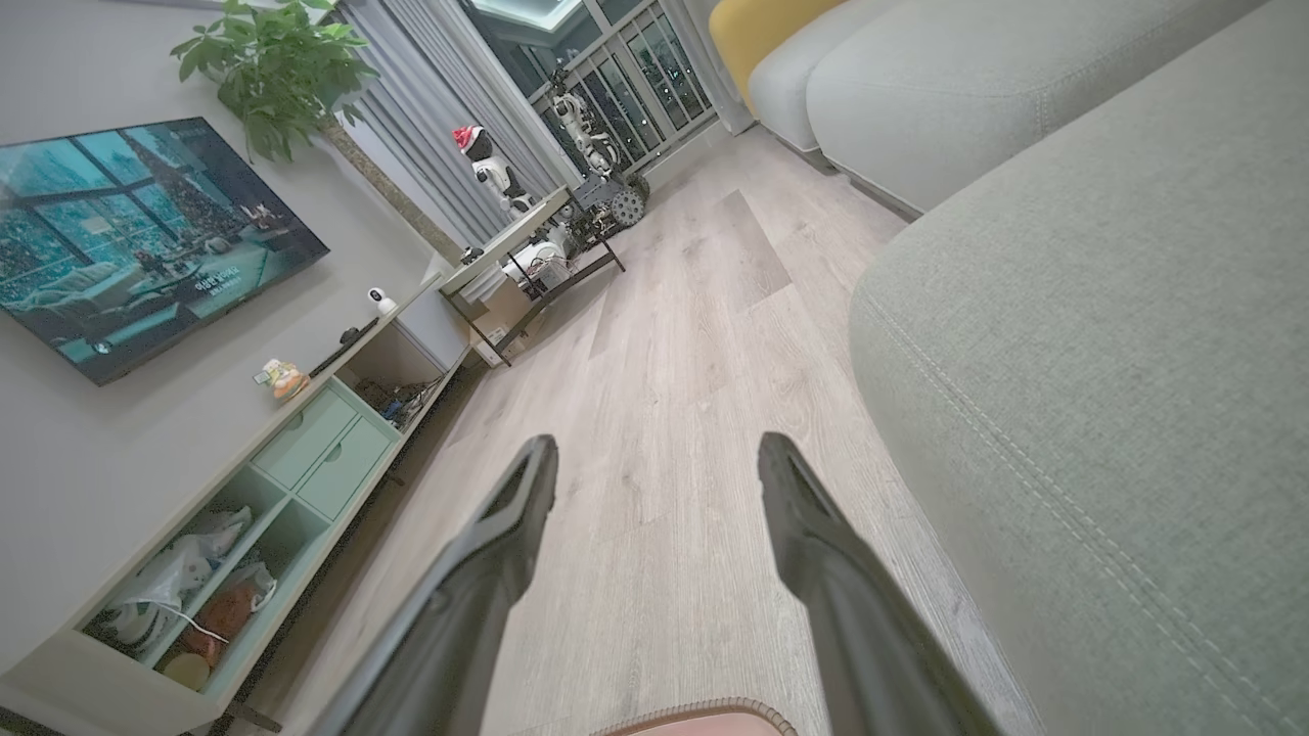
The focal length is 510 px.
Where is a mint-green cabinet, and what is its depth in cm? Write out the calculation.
Location: (307, 455)
Opposite edges: (271, 477), (342, 397)
Size in pixels = sqrt((342 - 271)^2 + (477 - 397)^2) = 107 px
Real size ≈ 33.5 cm
Distance from the camera = focal length * real size / size in pixels = 510 * 33.5 / 107 = 159.7 cm
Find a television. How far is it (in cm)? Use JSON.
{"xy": [143, 235], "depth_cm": 174.3}
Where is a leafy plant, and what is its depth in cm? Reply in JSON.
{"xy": [272, 61], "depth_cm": 261.9}
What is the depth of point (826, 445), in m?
0.809
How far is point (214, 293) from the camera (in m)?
1.843
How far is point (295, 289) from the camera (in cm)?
221.1
